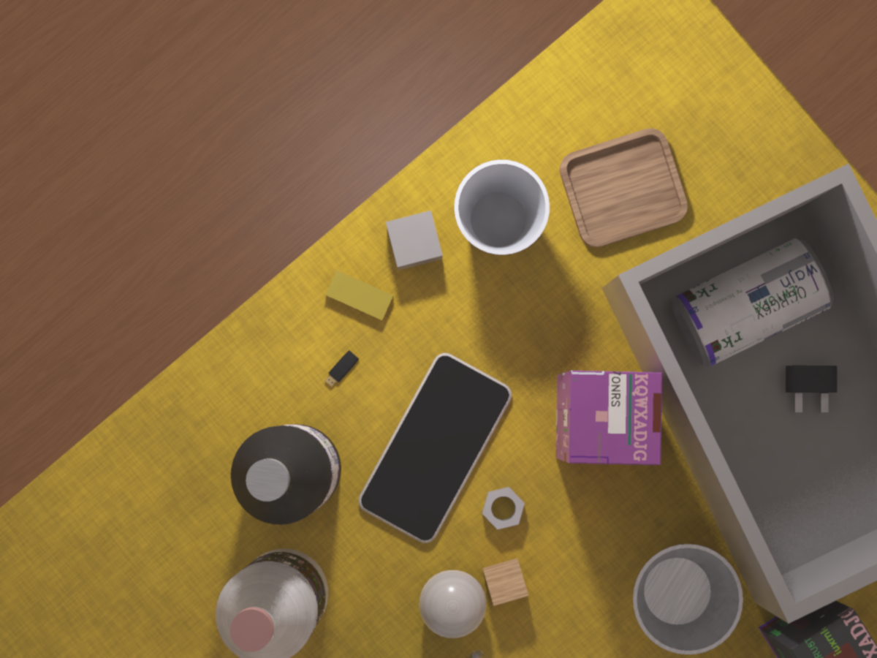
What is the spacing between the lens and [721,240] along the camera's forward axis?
1.594 meters

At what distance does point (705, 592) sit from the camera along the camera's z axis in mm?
1748

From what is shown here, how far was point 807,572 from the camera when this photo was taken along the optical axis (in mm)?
1703

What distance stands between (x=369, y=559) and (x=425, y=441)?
0.112m

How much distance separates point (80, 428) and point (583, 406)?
123.0 centimetres

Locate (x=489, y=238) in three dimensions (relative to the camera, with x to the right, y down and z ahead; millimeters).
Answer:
(44, -78, 1761)

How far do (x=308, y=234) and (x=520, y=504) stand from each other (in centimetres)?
99.4

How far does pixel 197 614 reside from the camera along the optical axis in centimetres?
175.2

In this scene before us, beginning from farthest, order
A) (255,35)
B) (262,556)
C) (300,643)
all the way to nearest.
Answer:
(255,35) → (262,556) → (300,643)

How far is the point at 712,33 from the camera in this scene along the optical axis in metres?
1.772

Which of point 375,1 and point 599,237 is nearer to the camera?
point 599,237

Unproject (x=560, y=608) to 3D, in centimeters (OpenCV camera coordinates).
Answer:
(10.5, 24.0, 175.2)

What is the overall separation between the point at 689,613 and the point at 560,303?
0.287 metres

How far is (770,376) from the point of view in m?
1.756

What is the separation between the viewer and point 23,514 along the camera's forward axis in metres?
1.756

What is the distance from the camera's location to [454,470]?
1749mm

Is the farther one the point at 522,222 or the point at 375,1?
the point at 375,1

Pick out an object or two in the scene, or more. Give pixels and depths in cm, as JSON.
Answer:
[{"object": "nut", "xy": [508, 521], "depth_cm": 173.8}, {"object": "cup", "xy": [501, 207], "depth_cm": 176.2}]
